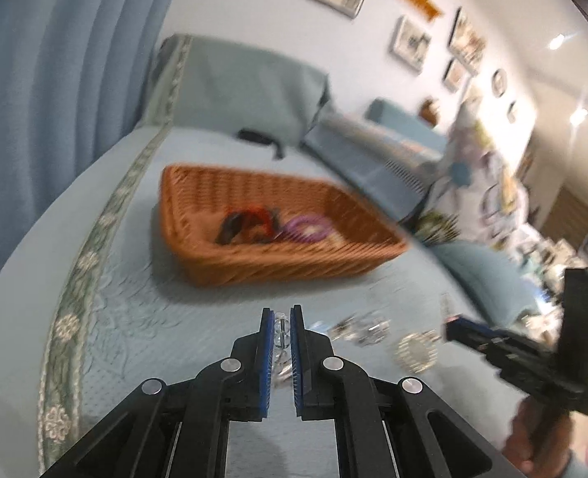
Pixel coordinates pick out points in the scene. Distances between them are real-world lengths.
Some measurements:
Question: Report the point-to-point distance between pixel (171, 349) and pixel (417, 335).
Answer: Around 26.0 centimetres.

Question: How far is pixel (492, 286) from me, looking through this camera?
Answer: Around 40.1 centimetres.

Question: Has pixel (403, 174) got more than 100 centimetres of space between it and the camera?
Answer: No.

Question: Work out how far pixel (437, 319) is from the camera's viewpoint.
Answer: Around 30.3 centimetres.

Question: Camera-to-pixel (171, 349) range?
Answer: Around 16.2 centimetres.

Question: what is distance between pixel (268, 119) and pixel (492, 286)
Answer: Around 104.3 centimetres.

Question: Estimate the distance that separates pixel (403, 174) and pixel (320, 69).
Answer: Around 81.7 centimetres.

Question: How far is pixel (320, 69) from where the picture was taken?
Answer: Around 108.3 centimetres.

